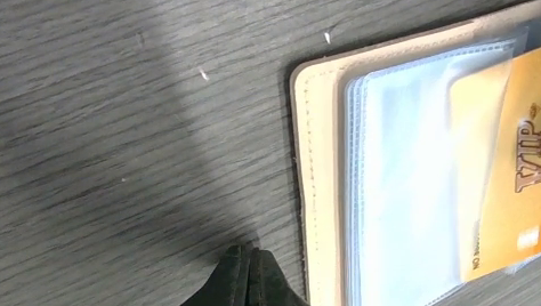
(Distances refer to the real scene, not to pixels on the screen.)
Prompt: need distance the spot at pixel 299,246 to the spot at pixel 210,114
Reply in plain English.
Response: My estimate is 5.6cm.

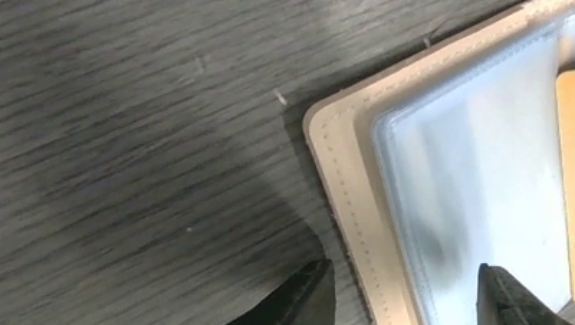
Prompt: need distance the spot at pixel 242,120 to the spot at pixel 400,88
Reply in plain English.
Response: My estimate is 3.5cm.

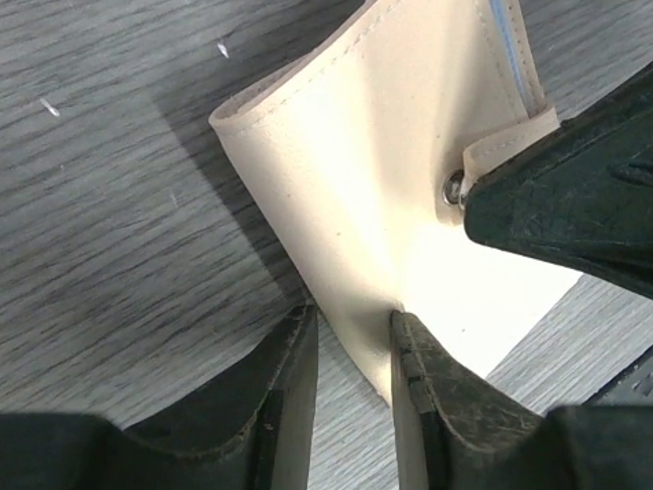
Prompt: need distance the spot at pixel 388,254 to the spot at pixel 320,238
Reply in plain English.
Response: My estimate is 1.9cm.

